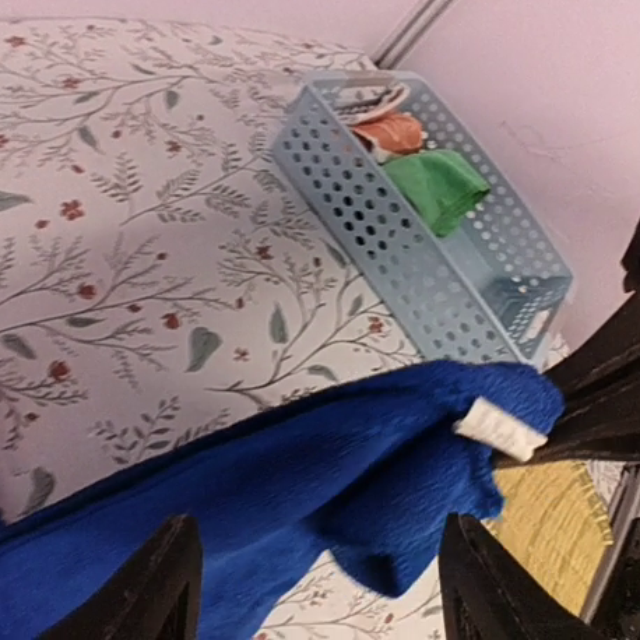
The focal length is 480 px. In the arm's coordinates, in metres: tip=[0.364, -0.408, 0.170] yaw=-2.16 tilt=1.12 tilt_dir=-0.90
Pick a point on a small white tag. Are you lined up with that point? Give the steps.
Small white tag: pixel (486, 424)
Going straight down, the gripper lands at: (153, 550)
Gap right in the image: about 0.032 m
Gap up in the image: about 0.025 m
Image right, in the arm's axes = (cos(yaw), sin(yaw)) = (cos(-2.16), sin(-2.16)) = (-0.556, -0.831)
Image up, in the arm's axes = (-sin(yaw), cos(yaw)) = (0.831, -0.556)
Move = gap right * image right + gap up * image up = 0.032 * (-0.556, -0.831) + 0.025 * (0.831, -0.556) = (0.003, -0.040) m
New position = tip + move = (0.364, -0.408) + (0.003, -0.040) = (0.367, -0.448) m
Length of the move = sqrt(0.003^2 + (-0.040)^2) = 0.040 m
Lined up (within 0.02 m)? 0.040 >= 0.02, so no
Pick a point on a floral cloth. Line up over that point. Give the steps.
Floral cloth: pixel (158, 294)
Going straight down, the gripper lands at: (153, 550)
Gap right in the image: about -0.018 m
Gap up in the image: about 0.153 m
Image right, in the arm's axes = (cos(yaw), sin(yaw)) = (cos(-2.16), sin(-2.16)) = (-0.556, -0.831)
Image up, in the arm's axes = (-sin(yaw), cos(yaw)) = (0.831, -0.556)
Move = gap right * image right + gap up * image up = -0.018 * (-0.556, -0.831) + 0.153 * (0.831, -0.556) = (0.137, -0.070) m
New position = tip + move = (0.364, -0.408) + (0.137, -0.070) = (0.501, -0.478) m
Length of the move = sqrt(0.137^2 + (-0.070)^2) = 0.154 m
Lined up to begin with (within 0.02 m)? 0.154 >= 0.02, so no
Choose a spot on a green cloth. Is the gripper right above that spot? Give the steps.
Green cloth: pixel (440, 185)
Going straight down, the gripper lands at: (153, 550)
Gap right in the image: about 0.191 m
Gap up in the image: about 0.309 m
Image right, in the arm's axes = (cos(yaw), sin(yaw)) = (cos(-2.16), sin(-2.16)) = (-0.556, -0.831)
Image up, in the arm's axes = (-sin(yaw), cos(yaw)) = (0.831, -0.556)
Move = gap right * image right + gap up * image up = 0.191 * (-0.556, -0.831) + 0.309 * (0.831, -0.556) = (0.151, -0.331) m
New position = tip + move = (0.364, -0.408) + (0.151, -0.331) = (0.515, -0.739) m
Length of the move = sqrt(0.151^2 + (-0.331)^2) = 0.364 m
Lined up (within 0.02 m)? 0.364 >= 0.02, so no
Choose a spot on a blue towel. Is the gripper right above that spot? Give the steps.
Blue towel: pixel (357, 468)
Going straight down, the gripper lands at: (153, 550)
Gap right in the image: about 0.014 m
Gap up in the image: about 0.019 m
Image right, in the arm's axes = (cos(yaw), sin(yaw)) = (cos(-2.16), sin(-2.16)) = (-0.556, -0.831)
Image up, in the arm's axes = (-sin(yaw), cos(yaw)) = (0.831, -0.556)
Move = gap right * image right + gap up * image up = 0.014 * (-0.556, -0.831) + 0.019 * (0.831, -0.556) = (0.008, -0.022) m
New position = tip + move = (0.364, -0.408) + (0.008, -0.022) = (0.372, -0.430) m
Length of the move = sqrt(0.008^2 + (-0.022)^2) = 0.023 m
Lined up (within 0.02 m)? 0.023 >= 0.02, so no
